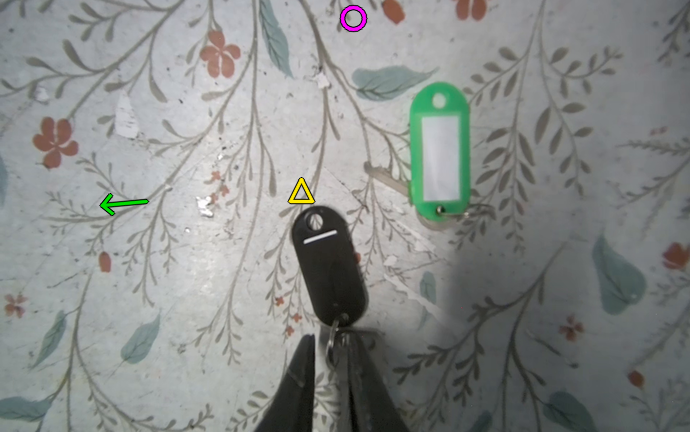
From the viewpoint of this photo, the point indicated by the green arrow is 9.9 cm away.
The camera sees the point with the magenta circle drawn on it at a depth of 9.0 cm.
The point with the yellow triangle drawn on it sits 9.8 cm from the camera.
